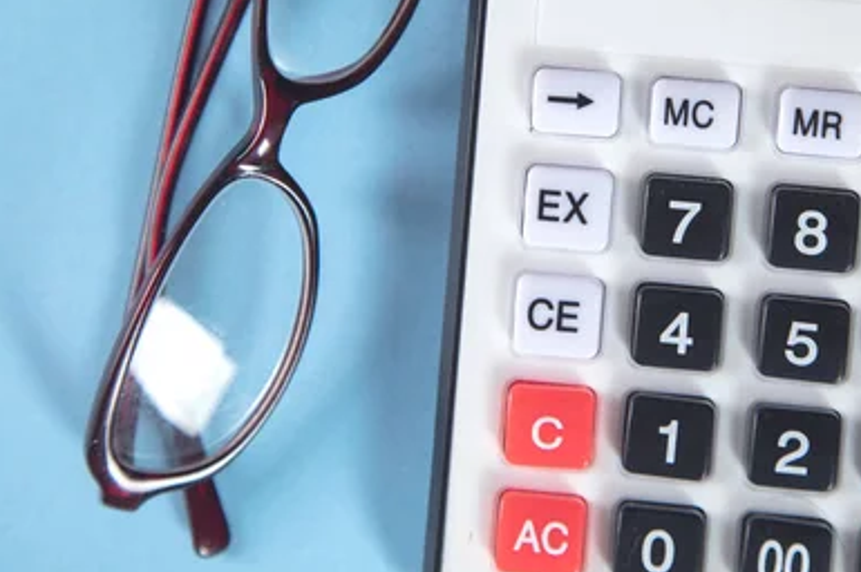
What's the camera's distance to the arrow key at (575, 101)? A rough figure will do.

0.27 m

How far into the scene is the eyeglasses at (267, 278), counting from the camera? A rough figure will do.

0.30 m

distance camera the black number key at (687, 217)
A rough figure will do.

0.27 m

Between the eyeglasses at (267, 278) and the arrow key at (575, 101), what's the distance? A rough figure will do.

0.06 m

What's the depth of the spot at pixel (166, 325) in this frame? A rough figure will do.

0.29 m

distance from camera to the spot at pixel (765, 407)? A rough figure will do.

0.27 m

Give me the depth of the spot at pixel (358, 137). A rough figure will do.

0.30 m

